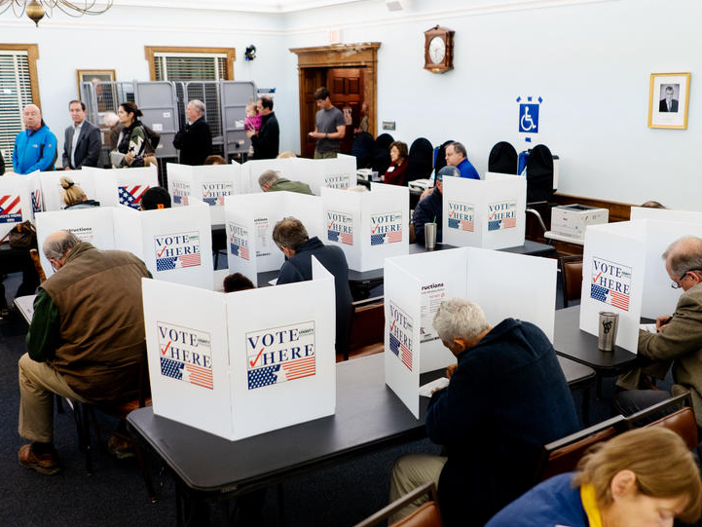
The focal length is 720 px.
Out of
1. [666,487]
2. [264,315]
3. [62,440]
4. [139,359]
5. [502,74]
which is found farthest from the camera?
[502,74]

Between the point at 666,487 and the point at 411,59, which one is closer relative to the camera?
the point at 666,487

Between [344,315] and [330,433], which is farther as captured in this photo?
[344,315]

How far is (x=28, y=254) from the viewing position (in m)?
5.31

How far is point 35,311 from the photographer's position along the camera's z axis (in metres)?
3.26

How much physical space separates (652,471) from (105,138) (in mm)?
9442

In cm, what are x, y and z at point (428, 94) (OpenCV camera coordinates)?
(95, -205, 875)

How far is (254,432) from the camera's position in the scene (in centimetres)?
248

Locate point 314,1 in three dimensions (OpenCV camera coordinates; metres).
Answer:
(-0.50, -3.71, 10.39)

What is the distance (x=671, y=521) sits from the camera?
1450 mm

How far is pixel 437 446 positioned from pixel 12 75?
27.8ft

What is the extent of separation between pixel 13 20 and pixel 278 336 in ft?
29.1

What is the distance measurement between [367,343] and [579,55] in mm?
4367

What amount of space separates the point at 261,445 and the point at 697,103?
16.4 feet

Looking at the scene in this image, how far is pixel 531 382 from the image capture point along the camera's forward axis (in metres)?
2.17

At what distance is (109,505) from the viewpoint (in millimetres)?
3325

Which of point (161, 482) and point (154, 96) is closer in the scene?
point (161, 482)

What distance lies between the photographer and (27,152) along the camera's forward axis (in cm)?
710

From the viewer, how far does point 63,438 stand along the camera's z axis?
3.98 metres

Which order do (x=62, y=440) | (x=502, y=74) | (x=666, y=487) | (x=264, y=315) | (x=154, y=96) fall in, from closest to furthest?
(x=666, y=487), (x=264, y=315), (x=62, y=440), (x=502, y=74), (x=154, y=96)

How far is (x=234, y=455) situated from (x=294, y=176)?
4.68 metres

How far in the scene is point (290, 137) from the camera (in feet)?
38.9

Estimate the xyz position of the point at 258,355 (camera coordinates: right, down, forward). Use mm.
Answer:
(-307, 306, 2418)
